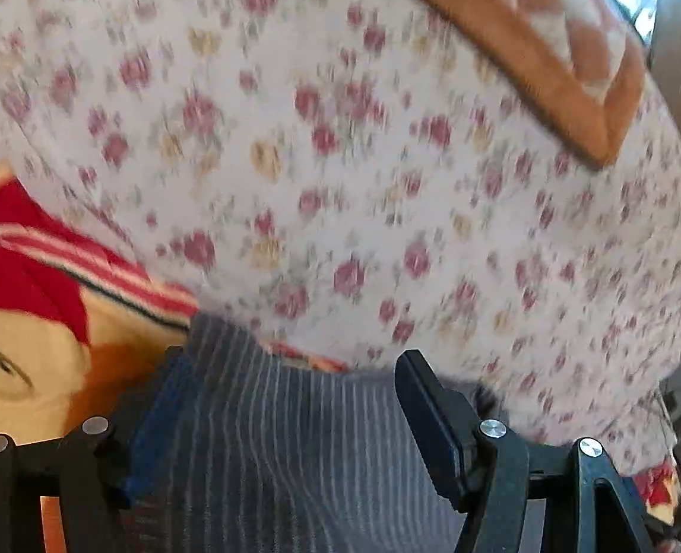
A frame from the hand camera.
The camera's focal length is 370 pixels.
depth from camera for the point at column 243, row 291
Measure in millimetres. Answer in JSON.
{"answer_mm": 257}
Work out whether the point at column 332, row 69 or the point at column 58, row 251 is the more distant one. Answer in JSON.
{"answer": "point at column 332, row 69"}
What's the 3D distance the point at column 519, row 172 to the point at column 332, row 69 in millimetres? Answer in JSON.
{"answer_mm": 206}
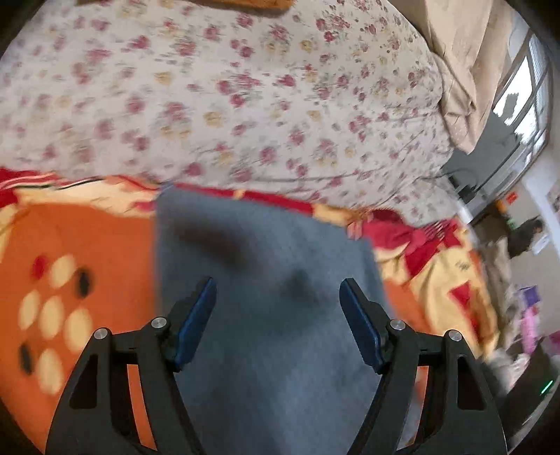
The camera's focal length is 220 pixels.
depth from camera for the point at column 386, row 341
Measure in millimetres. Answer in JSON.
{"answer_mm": 69}
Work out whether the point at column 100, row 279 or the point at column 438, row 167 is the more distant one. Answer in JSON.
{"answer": "point at column 438, row 167"}
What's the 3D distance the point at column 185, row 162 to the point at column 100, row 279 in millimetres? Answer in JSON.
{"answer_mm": 198}
